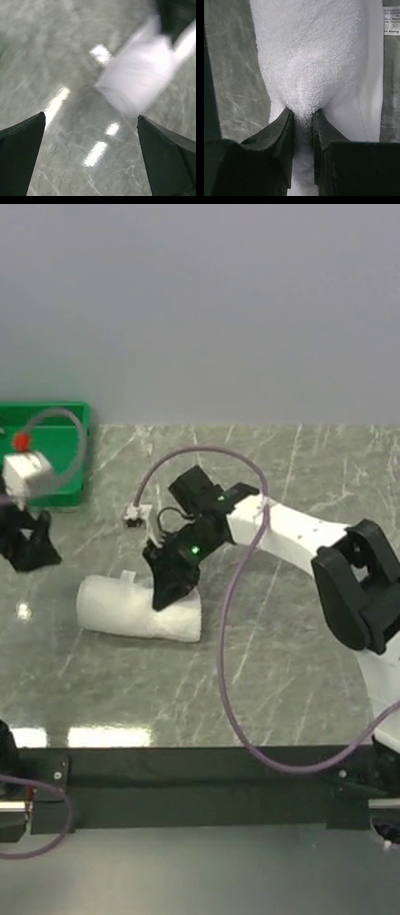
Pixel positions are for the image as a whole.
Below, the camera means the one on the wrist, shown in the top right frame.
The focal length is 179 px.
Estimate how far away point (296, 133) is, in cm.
12.4
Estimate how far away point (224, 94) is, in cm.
29.7
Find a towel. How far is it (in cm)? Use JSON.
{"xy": [312, 46], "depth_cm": 12.0}
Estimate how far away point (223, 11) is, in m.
0.274
